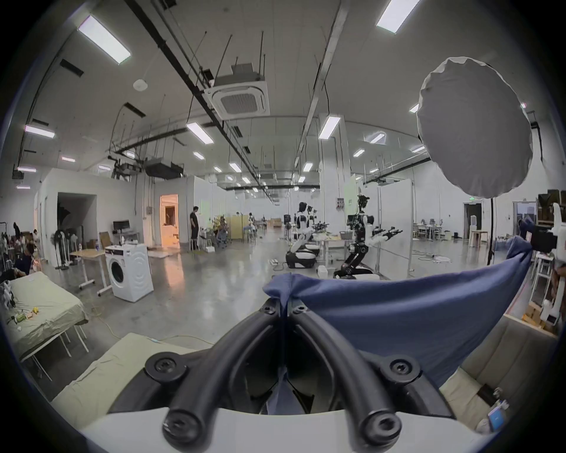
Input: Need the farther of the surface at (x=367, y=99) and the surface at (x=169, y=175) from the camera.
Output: surface at (x=169, y=175)
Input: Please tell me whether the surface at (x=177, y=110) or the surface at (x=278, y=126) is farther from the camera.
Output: surface at (x=278, y=126)
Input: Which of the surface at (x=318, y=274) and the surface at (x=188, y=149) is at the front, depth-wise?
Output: surface at (x=318, y=274)
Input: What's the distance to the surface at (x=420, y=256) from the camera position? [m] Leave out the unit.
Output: 3.97
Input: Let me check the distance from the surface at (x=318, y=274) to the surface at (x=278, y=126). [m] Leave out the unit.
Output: 5.65
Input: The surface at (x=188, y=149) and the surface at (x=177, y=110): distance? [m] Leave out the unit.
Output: 2.50
